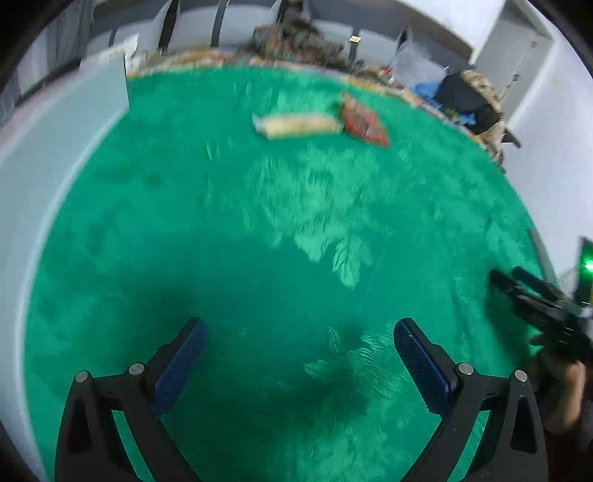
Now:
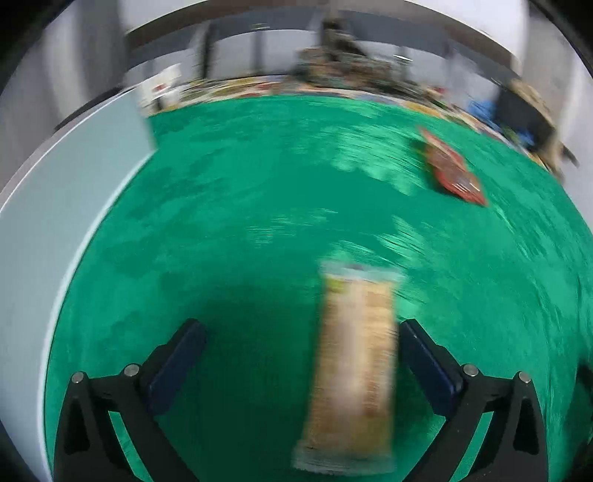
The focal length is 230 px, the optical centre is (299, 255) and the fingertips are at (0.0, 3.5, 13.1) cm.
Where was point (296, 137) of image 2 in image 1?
[245, 103]
